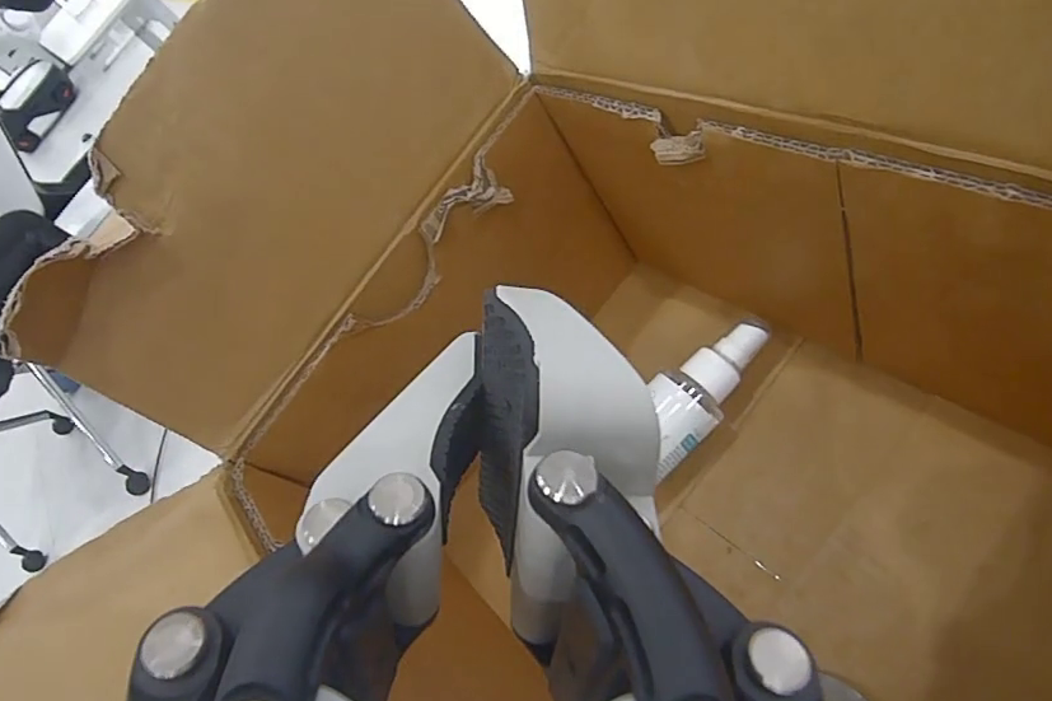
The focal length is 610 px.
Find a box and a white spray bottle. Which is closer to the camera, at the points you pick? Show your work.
Box: pixel (927, 32), depth: about 14.8 cm
White spray bottle: pixel (685, 396), depth: about 30.0 cm
Comparison: 14.8 < 30.0
Closer: box
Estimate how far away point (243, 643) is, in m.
0.07
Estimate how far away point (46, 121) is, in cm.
352.0
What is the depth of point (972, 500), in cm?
24.8
